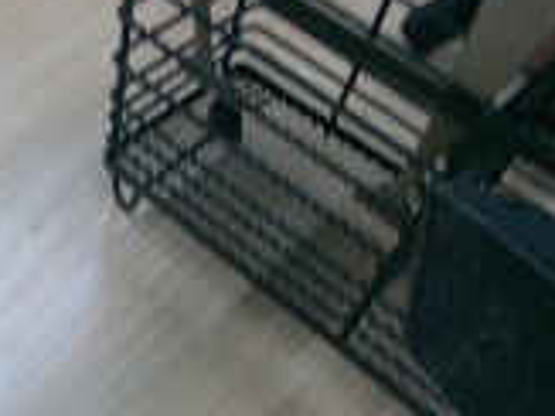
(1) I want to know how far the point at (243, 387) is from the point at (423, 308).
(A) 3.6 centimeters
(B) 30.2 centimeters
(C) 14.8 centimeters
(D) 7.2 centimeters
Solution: (C)
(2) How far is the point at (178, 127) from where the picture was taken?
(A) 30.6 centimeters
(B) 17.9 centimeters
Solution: (A)
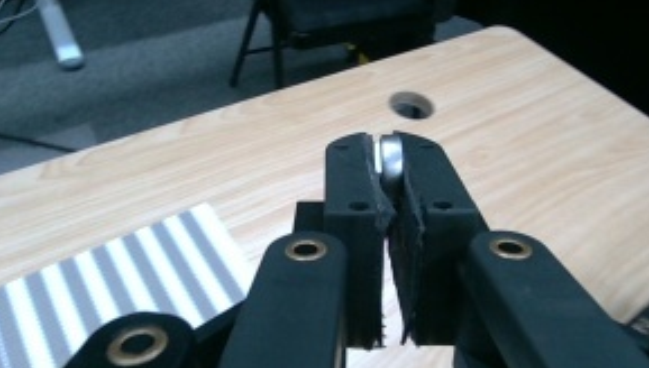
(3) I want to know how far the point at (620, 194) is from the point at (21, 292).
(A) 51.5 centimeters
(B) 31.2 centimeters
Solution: (A)
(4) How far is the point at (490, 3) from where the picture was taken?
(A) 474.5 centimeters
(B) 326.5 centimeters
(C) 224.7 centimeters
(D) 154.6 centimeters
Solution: (D)
